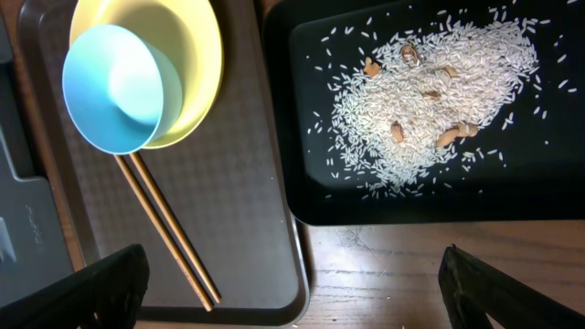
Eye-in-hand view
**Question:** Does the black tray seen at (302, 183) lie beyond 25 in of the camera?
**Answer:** No.

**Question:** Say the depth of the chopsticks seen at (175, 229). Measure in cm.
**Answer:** 34.7 cm.

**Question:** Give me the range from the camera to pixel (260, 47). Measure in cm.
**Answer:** 27.9 cm.

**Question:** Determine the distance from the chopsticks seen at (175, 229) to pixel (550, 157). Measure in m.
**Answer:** 0.369 m.

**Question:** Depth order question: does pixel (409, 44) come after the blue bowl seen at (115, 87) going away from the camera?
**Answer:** No.

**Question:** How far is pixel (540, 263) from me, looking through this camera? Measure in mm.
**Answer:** 251 mm.

